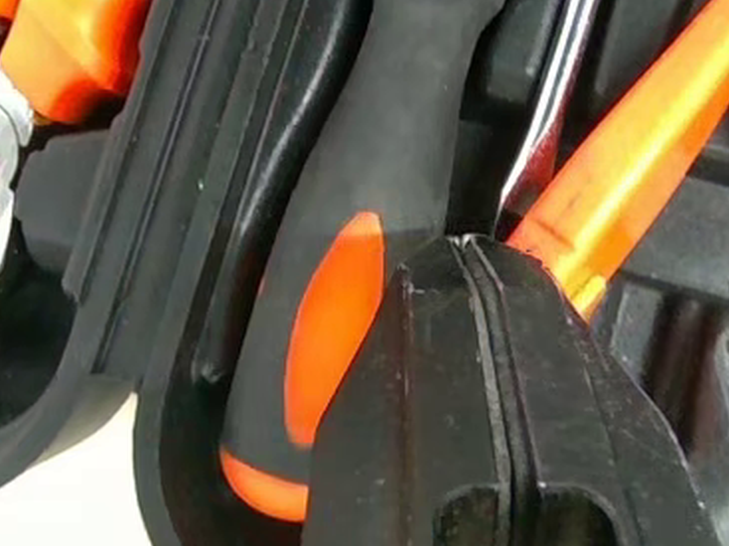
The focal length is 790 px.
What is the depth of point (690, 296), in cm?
11.4
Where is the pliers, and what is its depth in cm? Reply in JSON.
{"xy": [22, 50], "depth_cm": 11.9}
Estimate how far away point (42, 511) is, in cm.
13.5
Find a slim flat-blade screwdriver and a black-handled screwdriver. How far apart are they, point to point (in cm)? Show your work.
Slim flat-blade screwdriver: at (622, 175), depth: about 10.0 cm
Black-handled screwdriver: at (370, 195), depth: about 10.8 cm
Gap in the image plane: about 3.3 cm
Depth gap = 10.8 - 10.0 = 0.8 cm
Total distance = sqrt(gap in the image plane^2 + depth gap^2) = sqrt(3.3^2 + 0.8^2) = 3.4 cm
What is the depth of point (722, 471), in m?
0.10
